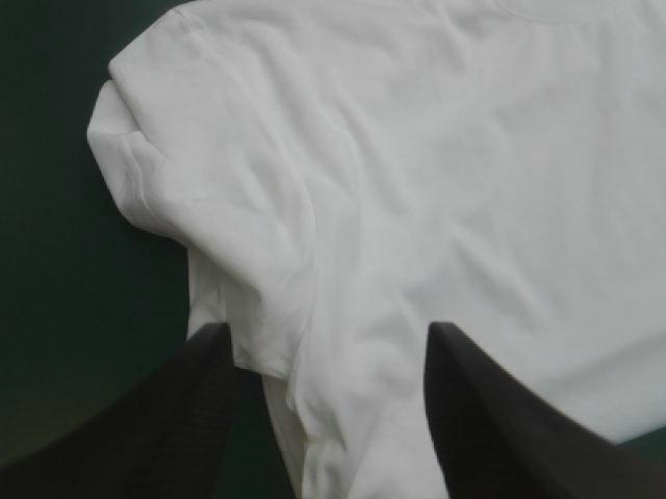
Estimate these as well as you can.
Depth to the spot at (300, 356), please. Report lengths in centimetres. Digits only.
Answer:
23.5
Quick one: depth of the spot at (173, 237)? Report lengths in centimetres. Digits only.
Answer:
26.1
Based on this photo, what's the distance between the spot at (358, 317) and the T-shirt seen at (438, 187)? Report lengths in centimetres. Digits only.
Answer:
8.6
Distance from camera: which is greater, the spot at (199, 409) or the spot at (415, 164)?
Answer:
spot at (415, 164)
